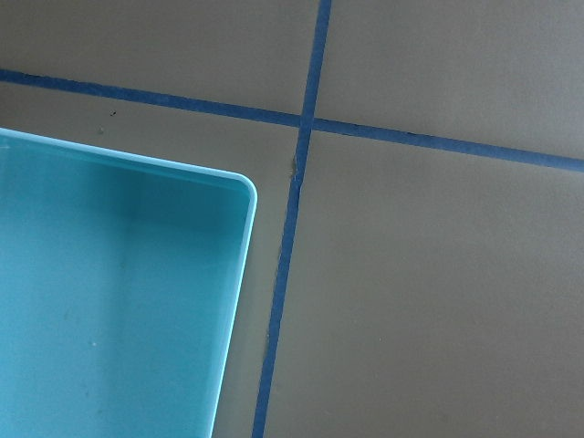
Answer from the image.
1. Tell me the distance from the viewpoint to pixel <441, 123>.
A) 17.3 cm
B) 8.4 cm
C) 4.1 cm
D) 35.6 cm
D
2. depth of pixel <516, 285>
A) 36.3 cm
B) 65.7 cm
A
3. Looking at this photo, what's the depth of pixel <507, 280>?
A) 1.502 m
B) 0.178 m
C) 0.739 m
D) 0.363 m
D
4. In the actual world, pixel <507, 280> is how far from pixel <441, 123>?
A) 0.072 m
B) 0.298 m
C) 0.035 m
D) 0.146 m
D
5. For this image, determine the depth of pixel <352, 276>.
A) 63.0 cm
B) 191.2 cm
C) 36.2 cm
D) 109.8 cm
C
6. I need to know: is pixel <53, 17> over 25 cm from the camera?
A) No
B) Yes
B
